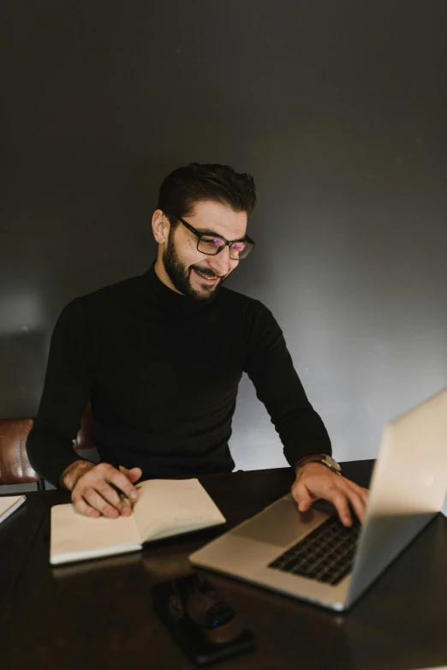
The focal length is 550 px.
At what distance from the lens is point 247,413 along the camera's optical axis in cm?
213

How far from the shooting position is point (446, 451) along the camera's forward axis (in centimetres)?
87

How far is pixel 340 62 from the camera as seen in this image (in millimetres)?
2041

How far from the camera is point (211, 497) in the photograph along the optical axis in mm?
1072

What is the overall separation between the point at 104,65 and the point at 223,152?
491 millimetres

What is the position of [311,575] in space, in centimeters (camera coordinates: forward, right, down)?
(77, 12, 34)

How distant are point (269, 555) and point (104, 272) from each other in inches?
53.7

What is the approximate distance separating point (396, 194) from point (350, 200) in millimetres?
194

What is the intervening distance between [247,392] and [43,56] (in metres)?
1.37

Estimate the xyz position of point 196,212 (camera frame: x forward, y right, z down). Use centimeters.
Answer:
(143, -7, -32)

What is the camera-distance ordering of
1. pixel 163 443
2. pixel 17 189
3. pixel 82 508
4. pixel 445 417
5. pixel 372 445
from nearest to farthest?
pixel 445 417, pixel 82 508, pixel 163 443, pixel 17 189, pixel 372 445

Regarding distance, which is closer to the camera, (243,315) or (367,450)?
(243,315)

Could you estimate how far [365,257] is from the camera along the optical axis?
2.16 meters

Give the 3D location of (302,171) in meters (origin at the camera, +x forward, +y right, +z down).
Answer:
(2.06, 0.30, -0.61)

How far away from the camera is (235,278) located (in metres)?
2.07

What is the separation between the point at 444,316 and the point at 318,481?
1483 millimetres

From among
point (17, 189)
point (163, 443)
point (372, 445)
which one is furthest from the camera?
point (372, 445)

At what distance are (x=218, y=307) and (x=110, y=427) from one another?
1.51ft

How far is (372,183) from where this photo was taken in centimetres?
212

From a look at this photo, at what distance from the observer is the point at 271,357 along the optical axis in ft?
5.19

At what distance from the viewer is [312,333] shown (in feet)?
7.09

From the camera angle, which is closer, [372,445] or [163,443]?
[163,443]

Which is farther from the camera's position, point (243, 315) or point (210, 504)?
point (243, 315)
